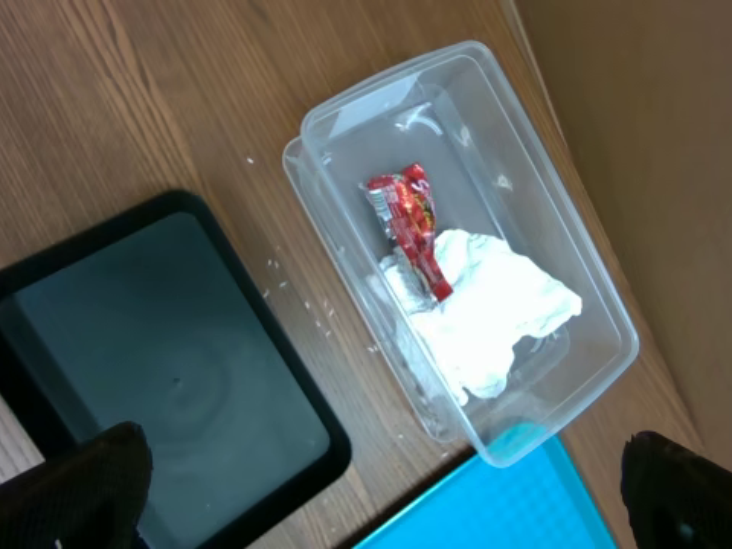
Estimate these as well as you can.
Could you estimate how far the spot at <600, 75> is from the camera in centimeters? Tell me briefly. Maybe 49.5 cm.
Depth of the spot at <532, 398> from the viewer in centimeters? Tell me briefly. Roughly 49.7 cm.
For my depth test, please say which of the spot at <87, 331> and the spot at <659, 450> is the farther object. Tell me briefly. Looks like the spot at <87, 331>.
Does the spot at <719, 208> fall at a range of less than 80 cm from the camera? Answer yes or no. Yes
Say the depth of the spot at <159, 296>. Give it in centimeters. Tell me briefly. Approximately 41.9 cm.
